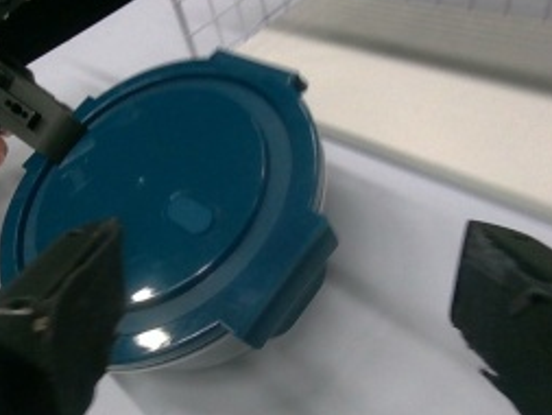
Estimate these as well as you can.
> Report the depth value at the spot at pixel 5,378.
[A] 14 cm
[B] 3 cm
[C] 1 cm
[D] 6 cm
D
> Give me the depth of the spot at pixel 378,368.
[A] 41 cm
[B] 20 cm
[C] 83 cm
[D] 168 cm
B
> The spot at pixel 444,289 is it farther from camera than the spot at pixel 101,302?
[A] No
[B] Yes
B
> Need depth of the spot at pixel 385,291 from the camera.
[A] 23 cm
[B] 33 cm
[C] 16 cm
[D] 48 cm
A
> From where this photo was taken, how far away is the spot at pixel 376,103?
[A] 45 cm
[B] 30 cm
B
